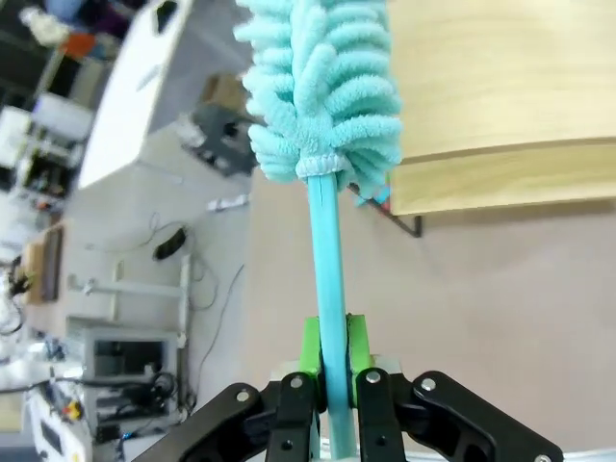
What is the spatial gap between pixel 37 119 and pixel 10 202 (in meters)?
1.360

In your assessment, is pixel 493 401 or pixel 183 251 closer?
pixel 493 401

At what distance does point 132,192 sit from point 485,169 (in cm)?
303.0

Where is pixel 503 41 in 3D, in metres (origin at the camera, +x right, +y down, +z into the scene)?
(0.171, -0.173, 0.243)

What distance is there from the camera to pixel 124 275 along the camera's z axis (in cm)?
260.3

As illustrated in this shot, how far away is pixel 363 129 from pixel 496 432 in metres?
0.097

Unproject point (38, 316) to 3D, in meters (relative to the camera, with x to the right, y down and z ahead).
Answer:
(-1.555, 0.449, 1.517)

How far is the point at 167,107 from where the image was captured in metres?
2.702

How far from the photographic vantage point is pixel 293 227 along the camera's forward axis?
744mm

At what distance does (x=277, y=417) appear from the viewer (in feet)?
0.288

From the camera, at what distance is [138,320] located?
7.774ft

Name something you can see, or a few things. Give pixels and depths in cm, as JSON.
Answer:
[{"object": "microfibre duster", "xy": [322, 87], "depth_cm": 10.3}]

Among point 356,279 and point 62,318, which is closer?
point 356,279

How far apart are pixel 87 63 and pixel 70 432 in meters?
5.484

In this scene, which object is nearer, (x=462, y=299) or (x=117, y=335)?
(x=462, y=299)

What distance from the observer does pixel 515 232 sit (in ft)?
1.691

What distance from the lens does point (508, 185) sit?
39.0 centimetres

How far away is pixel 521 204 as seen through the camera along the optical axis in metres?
0.381
